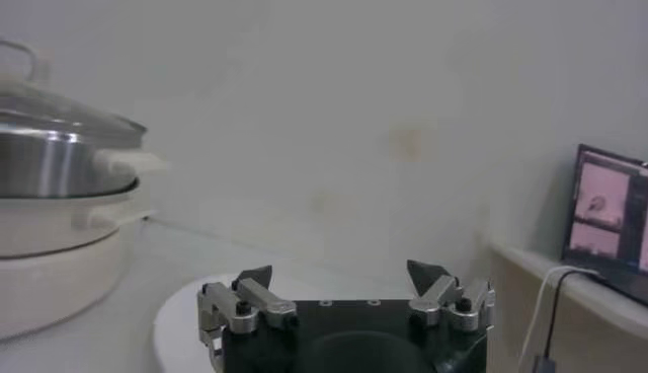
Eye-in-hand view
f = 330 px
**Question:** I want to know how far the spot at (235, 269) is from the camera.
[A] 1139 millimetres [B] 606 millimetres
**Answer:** B

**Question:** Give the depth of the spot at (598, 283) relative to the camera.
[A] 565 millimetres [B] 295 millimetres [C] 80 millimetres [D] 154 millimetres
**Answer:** A

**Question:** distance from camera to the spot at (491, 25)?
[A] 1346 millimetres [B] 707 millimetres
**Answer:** B

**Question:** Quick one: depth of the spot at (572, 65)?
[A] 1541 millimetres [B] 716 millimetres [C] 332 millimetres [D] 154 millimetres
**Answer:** B

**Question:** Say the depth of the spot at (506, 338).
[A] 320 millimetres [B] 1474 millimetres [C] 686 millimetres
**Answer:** C

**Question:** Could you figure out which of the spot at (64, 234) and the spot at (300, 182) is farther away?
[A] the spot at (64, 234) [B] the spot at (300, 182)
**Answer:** B

